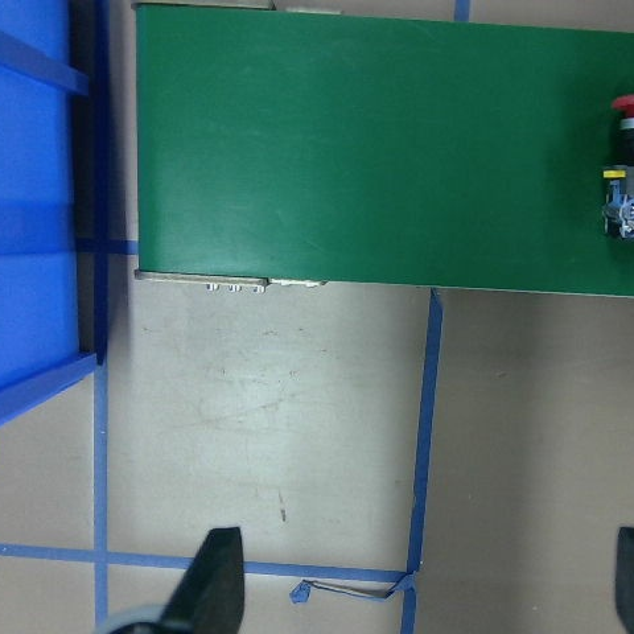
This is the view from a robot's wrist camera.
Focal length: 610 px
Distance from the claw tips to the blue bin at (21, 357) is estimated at 310 mm.
